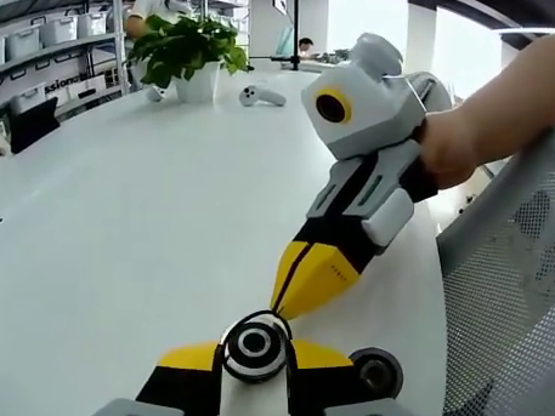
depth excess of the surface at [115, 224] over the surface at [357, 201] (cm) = 9.6
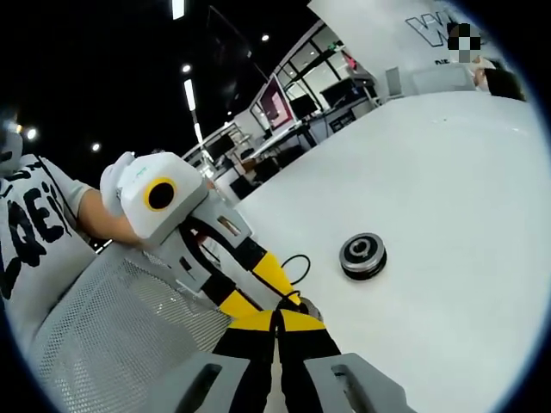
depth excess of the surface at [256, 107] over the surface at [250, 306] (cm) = 404.1
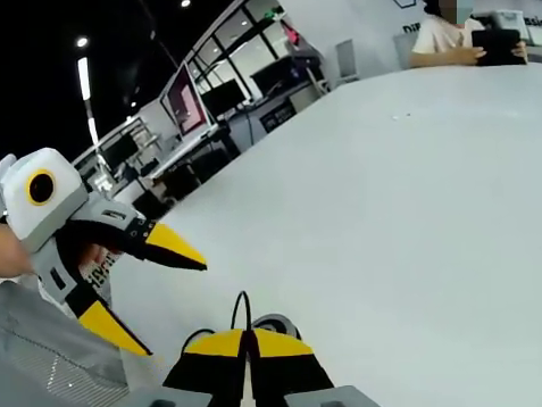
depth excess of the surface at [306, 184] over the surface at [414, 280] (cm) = 20.3
